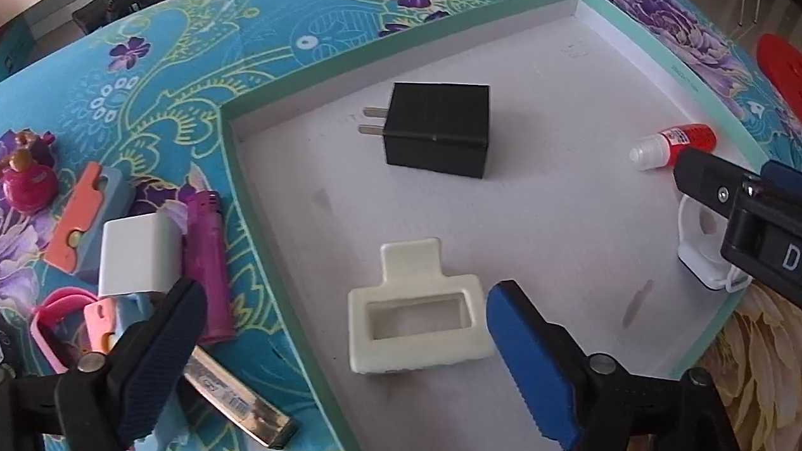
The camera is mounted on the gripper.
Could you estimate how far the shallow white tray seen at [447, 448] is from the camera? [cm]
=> 12.4 cm or so.
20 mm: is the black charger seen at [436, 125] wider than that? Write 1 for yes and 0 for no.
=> 1
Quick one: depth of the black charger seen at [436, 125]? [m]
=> It's about 0.178 m away.
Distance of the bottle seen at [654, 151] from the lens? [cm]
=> Looks like 16.8 cm.
